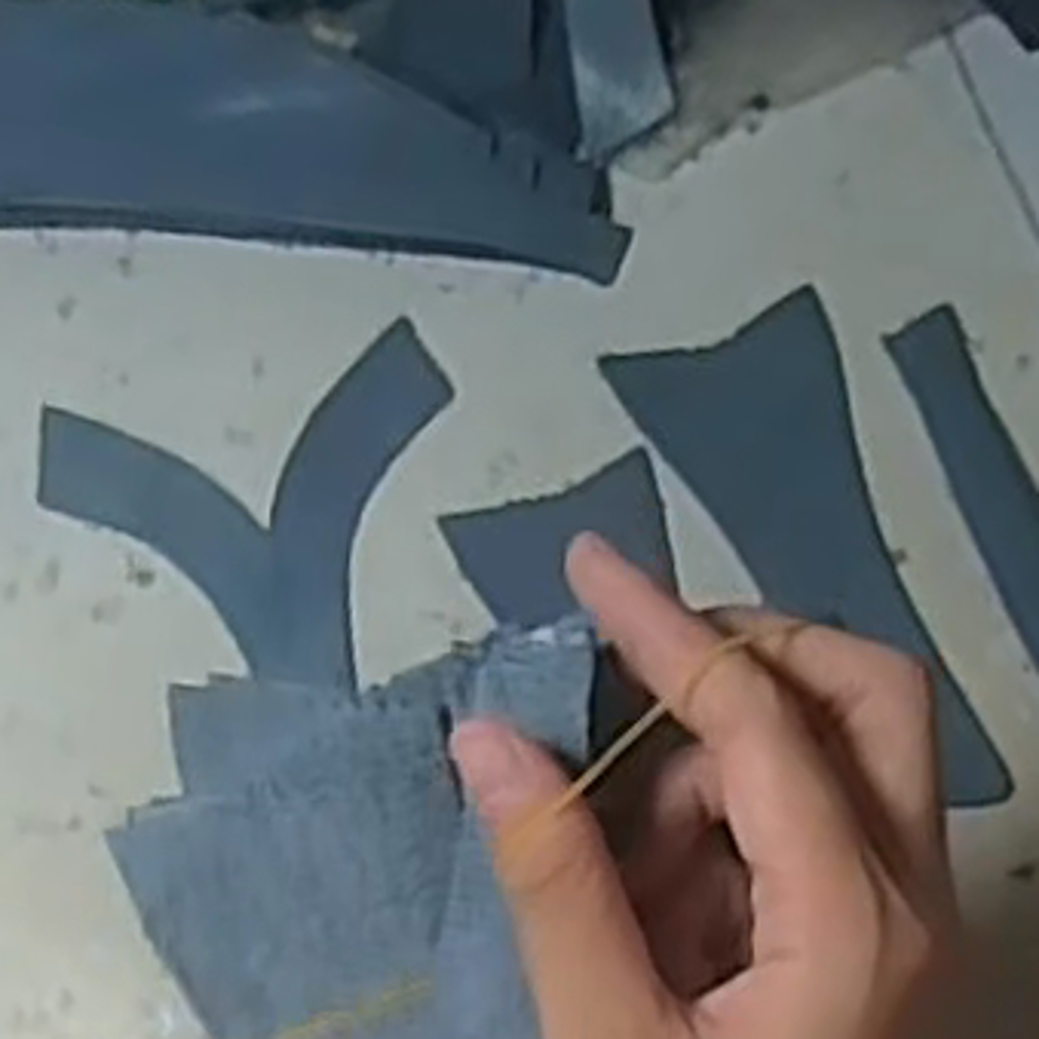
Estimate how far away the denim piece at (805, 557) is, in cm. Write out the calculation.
Edges: (775, 302), (972, 808)
Physical size ≈ 15.1 cm
Size in the image = √((972 − 775)² + (808 − 302)²) = 543 px
Focal length ≈ 2010 px
Depth = focal length × physical size / size in the image = 2010 × 15.1 / 543 = 55.9 cm
